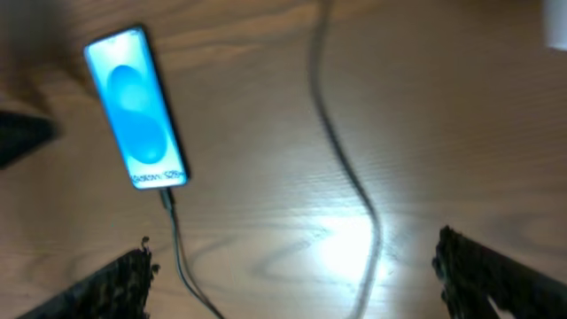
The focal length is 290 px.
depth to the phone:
27.5 cm
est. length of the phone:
15.7 cm
